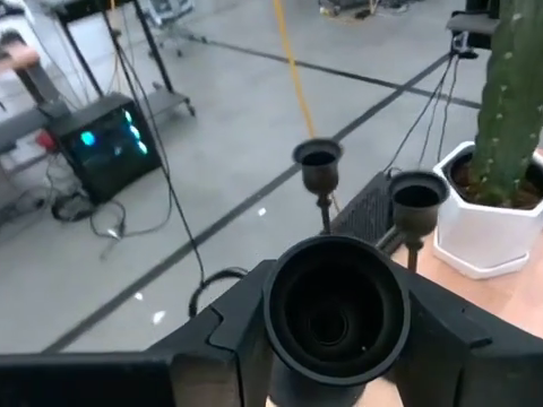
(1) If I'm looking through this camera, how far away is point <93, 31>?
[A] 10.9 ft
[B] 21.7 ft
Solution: A
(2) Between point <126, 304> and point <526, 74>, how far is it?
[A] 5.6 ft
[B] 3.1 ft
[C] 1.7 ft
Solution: A
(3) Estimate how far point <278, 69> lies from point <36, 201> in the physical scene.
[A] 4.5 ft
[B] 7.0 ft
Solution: B
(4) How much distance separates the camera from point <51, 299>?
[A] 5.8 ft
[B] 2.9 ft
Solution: A
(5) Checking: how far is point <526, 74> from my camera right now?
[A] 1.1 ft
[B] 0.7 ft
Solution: A
